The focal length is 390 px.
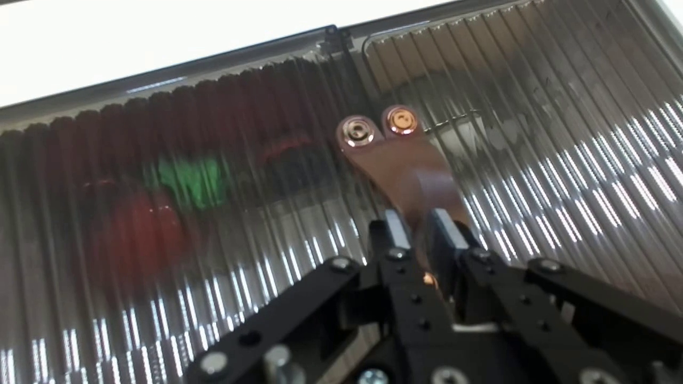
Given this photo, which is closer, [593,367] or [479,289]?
[593,367]

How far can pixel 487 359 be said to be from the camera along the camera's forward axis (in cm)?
8.5

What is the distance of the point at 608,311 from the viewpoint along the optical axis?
10.2cm

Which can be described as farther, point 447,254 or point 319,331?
point 447,254

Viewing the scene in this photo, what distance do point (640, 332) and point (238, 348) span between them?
97 mm

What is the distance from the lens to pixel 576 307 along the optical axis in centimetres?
10.8

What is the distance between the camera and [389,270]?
121 mm

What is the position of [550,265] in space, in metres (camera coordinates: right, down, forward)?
(0.065, 0.023, 0.121)

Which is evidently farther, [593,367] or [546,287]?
[546,287]

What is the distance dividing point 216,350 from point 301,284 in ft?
0.100

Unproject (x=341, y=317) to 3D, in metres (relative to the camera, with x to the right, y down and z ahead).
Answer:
(0.000, 0.037, 0.114)

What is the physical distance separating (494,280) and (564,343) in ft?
0.096

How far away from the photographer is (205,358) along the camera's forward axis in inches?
3.22

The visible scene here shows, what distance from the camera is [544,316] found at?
93 millimetres

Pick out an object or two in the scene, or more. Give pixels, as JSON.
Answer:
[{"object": "brown handles", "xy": [400, 165]}, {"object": "doors", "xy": [299, 224]}]

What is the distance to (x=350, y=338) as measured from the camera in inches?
4.87

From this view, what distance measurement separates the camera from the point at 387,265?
4.86 inches
